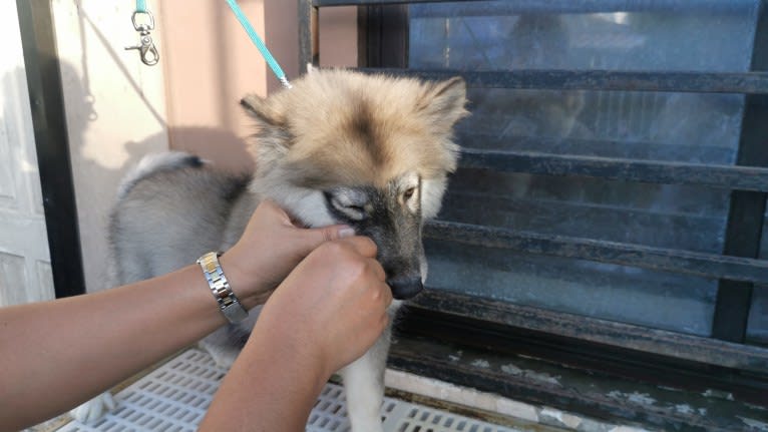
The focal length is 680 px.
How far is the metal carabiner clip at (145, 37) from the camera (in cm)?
81.4
